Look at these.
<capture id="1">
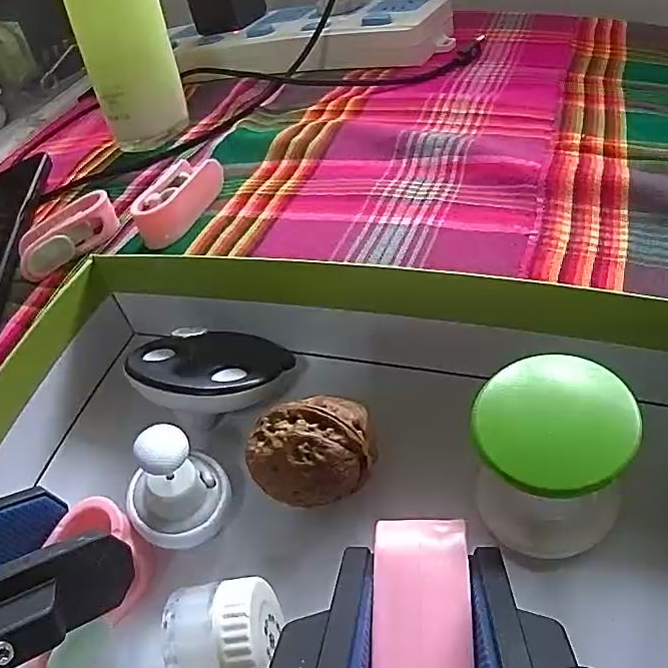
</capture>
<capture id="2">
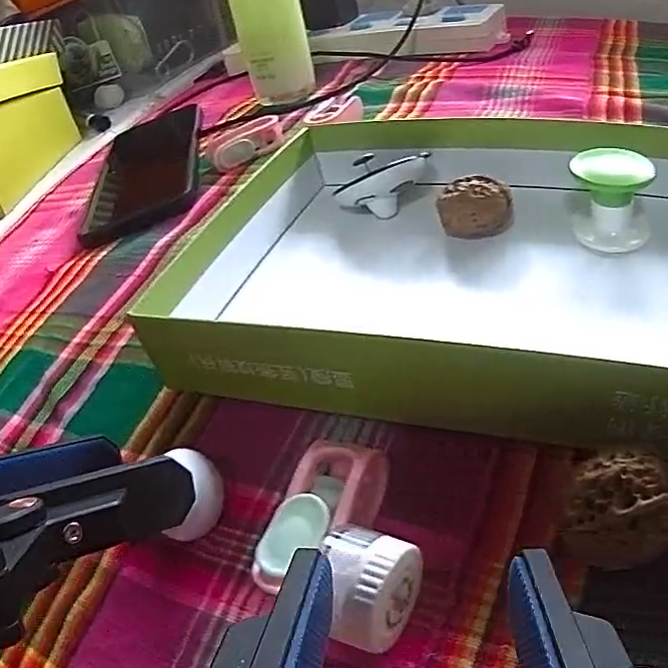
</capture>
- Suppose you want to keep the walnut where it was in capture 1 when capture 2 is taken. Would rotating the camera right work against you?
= no
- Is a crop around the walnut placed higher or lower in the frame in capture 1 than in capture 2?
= lower
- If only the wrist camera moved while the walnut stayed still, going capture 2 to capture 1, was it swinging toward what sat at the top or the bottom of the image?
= the top
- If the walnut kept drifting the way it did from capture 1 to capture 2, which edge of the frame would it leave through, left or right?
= right
